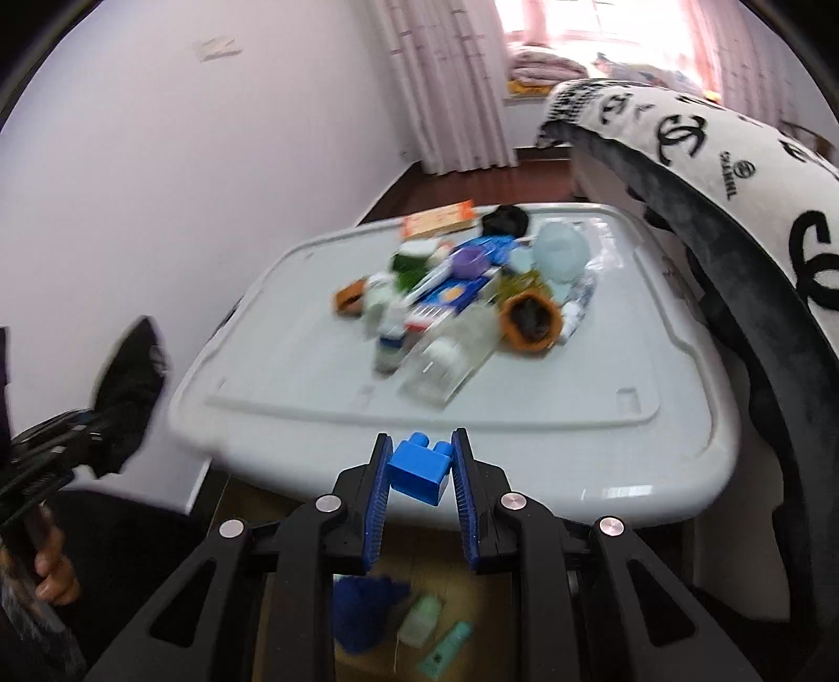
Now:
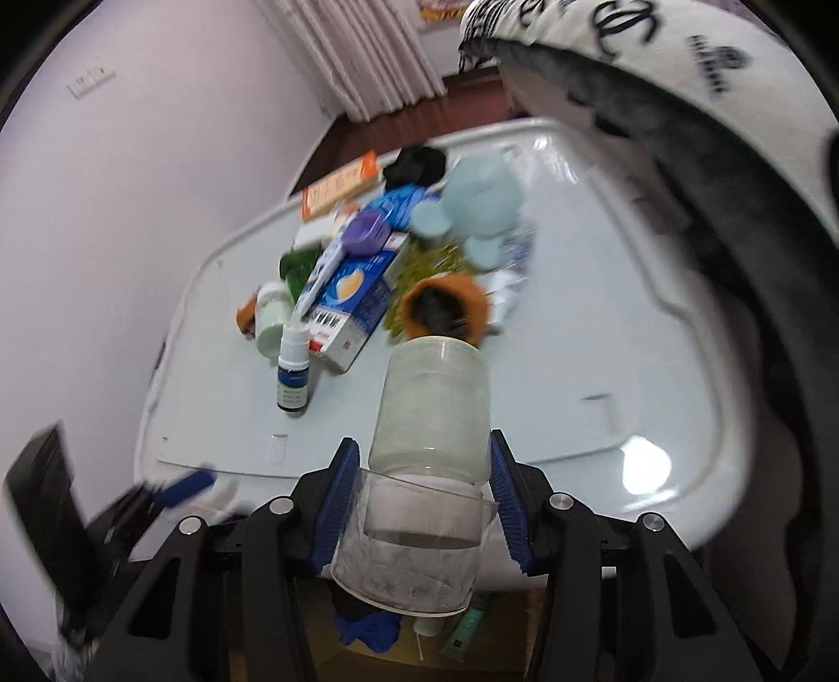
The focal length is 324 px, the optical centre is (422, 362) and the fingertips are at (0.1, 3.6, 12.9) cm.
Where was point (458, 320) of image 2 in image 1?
[541, 327]
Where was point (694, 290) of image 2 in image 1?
[699, 335]
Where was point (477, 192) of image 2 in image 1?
[557, 249]
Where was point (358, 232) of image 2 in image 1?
[464, 259]
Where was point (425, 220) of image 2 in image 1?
[518, 261]
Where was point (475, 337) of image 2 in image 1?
[551, 341]
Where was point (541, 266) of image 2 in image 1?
[596, 305]
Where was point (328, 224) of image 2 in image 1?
[430, 246]
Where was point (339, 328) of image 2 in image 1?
[441, 319]
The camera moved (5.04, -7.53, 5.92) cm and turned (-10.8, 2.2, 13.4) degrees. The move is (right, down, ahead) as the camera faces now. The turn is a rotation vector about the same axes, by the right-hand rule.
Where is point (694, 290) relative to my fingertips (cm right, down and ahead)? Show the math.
Match in image 1: (699, 335)
Lens distortion: too large to triangulate
Depth by eye: about 15.2 cm
Right of the camera: about 17.8 cm
Down from the camera: about -4.7 cm
From the fingertips = (right, down, depth) - fingertips = (17.8, -4.7, 15.2) - (0.1, 3.6, 12.9) = (17.7, -8.3, 2.3) cm
Would the fingertips close on that exact spot? no
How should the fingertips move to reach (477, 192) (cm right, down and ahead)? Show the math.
Match in image 1: (557, 249)
Lens distortion: too large to triangulate
Depth by eye: about 20.8 cm
Right of the camera: about 3.9 cm
Down from the camera: about -12.2 cm
From the fingertips = (right, down, depth) - fingertips = (3.9, -12.2, 20.8) - (0.1, 3.6, 12.9) = (3.8, -15.8, 7.9) cm
Would the fingertips close on that exact spot? no
